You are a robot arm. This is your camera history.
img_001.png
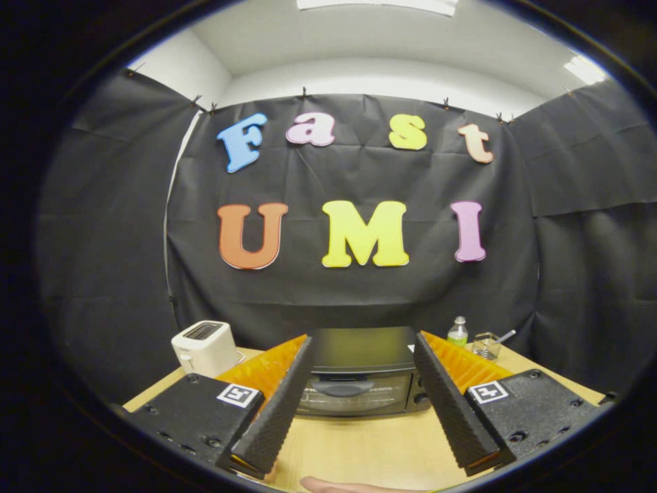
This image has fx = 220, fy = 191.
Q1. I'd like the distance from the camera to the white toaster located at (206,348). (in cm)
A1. 43.7

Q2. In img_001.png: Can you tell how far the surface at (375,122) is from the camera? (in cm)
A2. 91.1

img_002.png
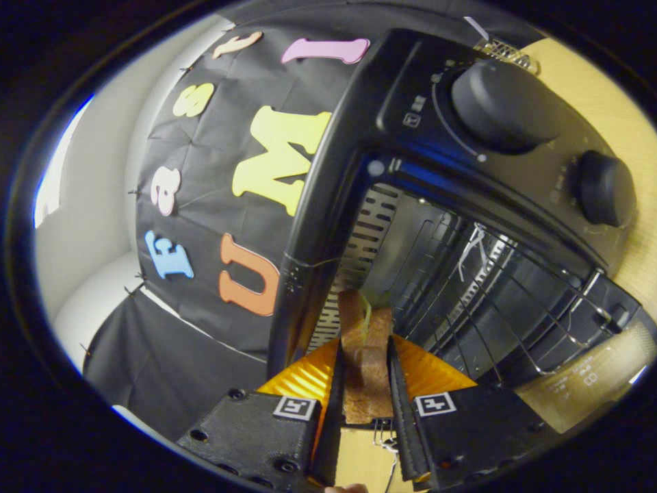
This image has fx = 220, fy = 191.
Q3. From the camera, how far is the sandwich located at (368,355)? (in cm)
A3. 10.6

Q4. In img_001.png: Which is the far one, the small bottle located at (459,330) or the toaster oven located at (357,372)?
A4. small bottle

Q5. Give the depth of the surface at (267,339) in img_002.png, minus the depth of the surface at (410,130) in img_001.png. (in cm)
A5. -13.3

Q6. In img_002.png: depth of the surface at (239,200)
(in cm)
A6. 68.0

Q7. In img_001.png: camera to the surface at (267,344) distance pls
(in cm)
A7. 80.6

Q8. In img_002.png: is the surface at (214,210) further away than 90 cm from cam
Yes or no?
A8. no

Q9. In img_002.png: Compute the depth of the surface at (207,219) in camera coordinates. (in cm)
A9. 73.2

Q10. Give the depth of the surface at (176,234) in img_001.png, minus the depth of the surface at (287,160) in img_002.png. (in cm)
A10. 23.4

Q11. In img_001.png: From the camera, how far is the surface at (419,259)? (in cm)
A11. 82.8

